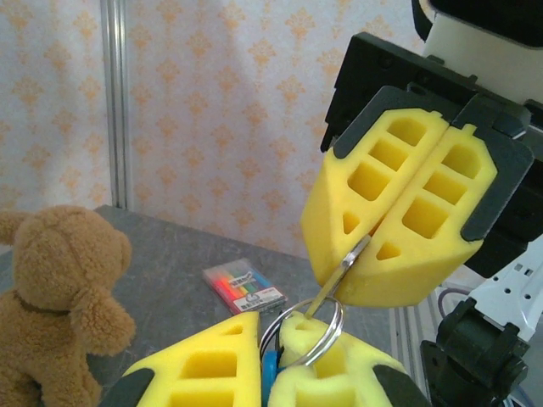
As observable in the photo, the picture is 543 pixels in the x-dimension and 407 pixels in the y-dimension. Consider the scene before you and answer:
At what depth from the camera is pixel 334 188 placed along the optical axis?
0.321ft

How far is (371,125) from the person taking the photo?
107mm

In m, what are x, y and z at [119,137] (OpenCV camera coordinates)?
(-0.363, -0.163, 0.813)

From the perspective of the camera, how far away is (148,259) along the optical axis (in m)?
0.66

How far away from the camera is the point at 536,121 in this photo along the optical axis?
0.12m

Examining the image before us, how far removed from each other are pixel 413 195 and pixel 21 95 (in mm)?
714

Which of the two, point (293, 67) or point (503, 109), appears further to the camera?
point (293, 67)

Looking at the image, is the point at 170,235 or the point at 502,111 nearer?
the point at 502,111

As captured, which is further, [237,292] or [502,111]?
[237,292]

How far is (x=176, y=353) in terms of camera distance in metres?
0.07

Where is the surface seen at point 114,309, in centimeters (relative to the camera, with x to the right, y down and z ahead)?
(-15.6, 10.7, 33.8)

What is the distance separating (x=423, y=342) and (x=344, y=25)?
1.876 feet

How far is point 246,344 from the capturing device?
71 millimetres

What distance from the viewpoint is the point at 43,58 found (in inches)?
24.05

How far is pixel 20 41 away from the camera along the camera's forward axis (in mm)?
566

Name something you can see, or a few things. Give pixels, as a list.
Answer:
- single silver keyring [339,320]

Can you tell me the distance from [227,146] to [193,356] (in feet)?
2.35

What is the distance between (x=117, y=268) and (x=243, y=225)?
0.46 m
